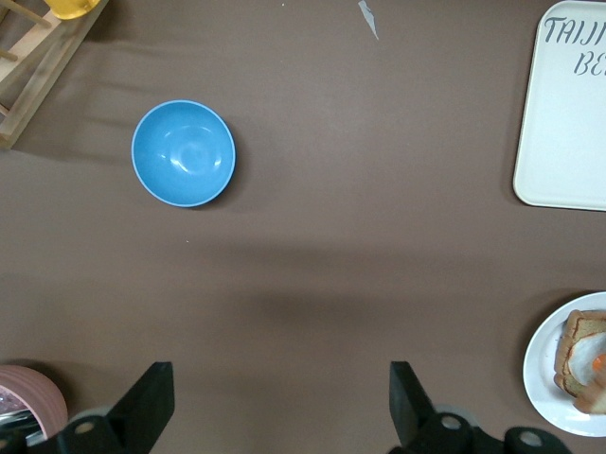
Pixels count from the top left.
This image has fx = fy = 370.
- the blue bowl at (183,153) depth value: 50.5 centimetres
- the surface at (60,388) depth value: 57.5 centimetres
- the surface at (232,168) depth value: 47.1 centimetres
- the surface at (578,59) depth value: 48.4 centimetres
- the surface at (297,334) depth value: 55.1 centimetres
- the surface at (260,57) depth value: 49.4 centimetres
